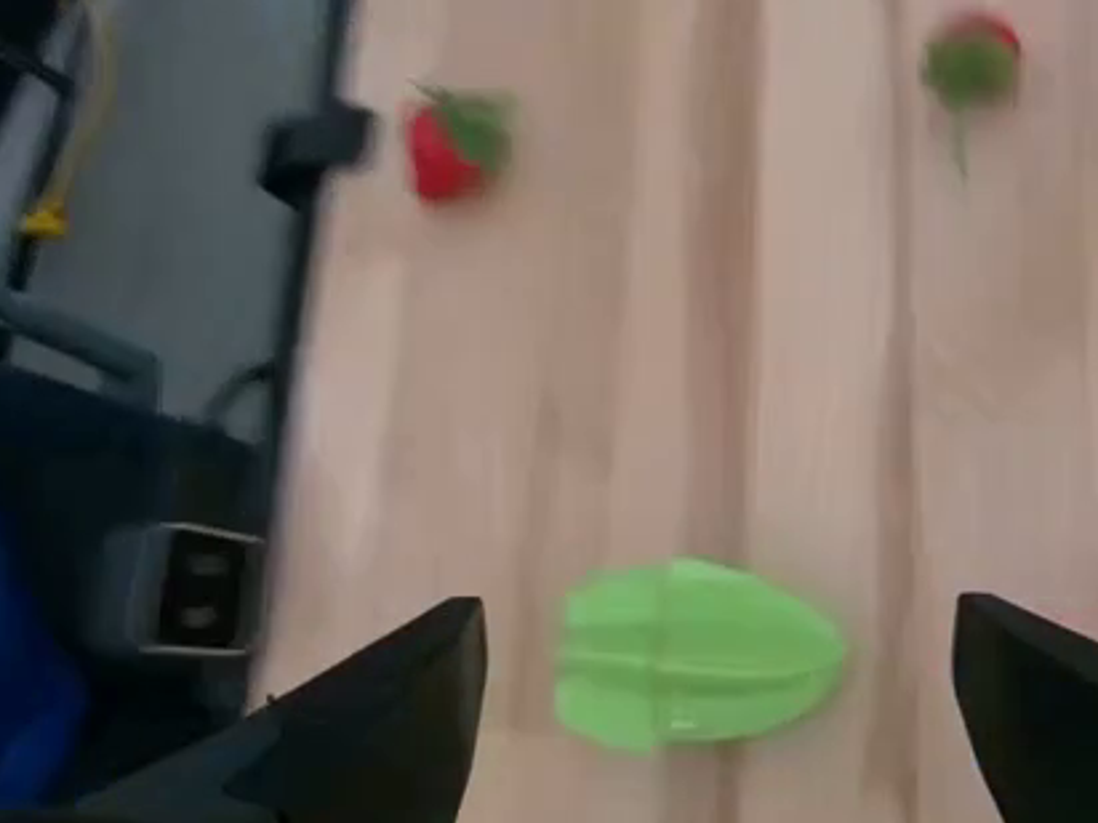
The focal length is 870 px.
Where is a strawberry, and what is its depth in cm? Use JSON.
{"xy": [454, 123], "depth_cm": 30.5}
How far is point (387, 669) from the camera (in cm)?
8.2
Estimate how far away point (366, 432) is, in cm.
32.4
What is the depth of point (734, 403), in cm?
27.0
